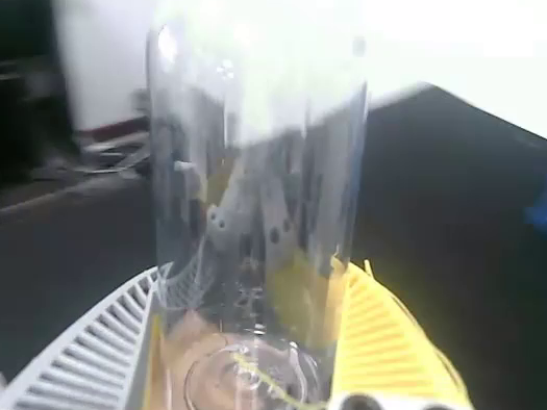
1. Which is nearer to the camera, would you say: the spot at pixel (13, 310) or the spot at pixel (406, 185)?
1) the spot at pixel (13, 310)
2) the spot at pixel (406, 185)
1
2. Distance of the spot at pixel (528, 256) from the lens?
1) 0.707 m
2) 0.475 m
2
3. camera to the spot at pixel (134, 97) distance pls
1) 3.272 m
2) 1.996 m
2
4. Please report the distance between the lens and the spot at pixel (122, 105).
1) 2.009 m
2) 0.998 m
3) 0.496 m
1
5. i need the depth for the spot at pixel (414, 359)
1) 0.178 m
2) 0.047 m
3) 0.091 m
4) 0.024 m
3
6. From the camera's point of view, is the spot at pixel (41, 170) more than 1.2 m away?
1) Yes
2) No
1
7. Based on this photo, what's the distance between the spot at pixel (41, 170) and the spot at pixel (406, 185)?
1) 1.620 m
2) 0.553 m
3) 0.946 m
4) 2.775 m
1
